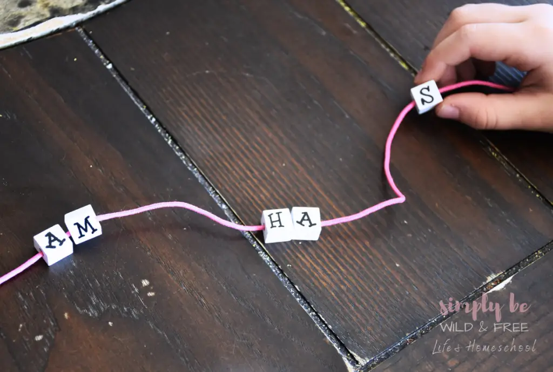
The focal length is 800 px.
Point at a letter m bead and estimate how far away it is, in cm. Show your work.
Position in the image: (83, 224)
Opposite edges: (75, 210), (90, 238)
Span in the image = sqrt((90 - 75)^2 + (238 - 210)^2) = 32 px
Real span ≈ 1.2 cm
Distance = focal length * real span / span in the image = 800 * 1.2 / 32 = 30.0 cm
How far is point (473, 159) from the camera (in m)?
0.329
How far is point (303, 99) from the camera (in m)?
0.336
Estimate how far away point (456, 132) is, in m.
0.335
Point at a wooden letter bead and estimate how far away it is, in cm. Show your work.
Position in the image: (53, 244)
Opposite edges: (37, 234), (69, 255)
Span in the image = sqrt((69 - 37)^2 + (255 - 234)^2) = 38 px
Real span ≈ 1.4 cm
Distance = focal length * real span / span in the image = 800 * 1.4 / 38 = 29.5 cm
